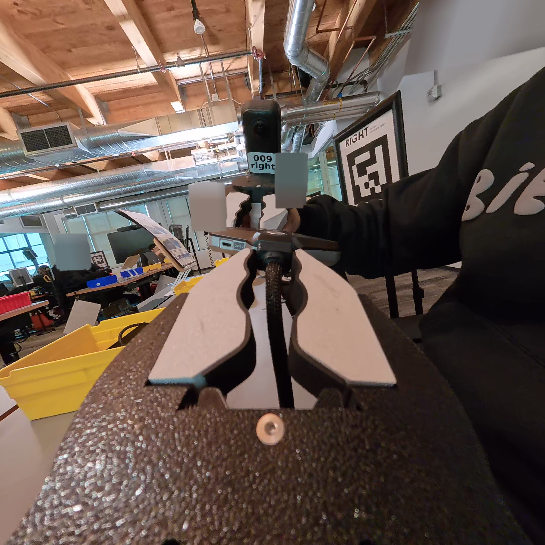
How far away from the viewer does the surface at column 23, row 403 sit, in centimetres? 39.1 centimetres
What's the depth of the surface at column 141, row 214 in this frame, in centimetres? 141.0 centimetres
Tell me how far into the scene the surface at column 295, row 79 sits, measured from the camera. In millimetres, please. 3585 millimetres
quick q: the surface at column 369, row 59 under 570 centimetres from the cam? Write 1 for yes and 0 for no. 1
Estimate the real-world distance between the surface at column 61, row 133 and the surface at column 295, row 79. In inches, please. 135.0 inches
